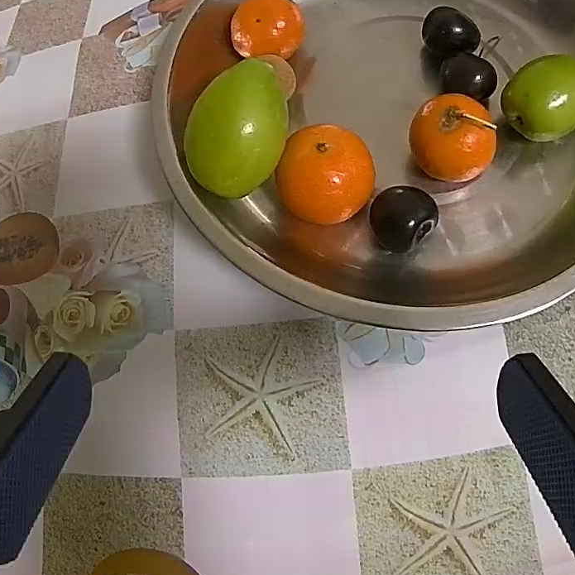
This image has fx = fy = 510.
### Any idea how wide the small dark round fruit at <400, 216> is? I need it in millimetres.
27

### Report the point-to-point distance between the green fruit at <552, 93> and the steel bowl at <529, 231>. I need it in millimetres.
61

### Please report the distance between the lens and the green fruit at <552, 93>. I need it in millimetres.
194

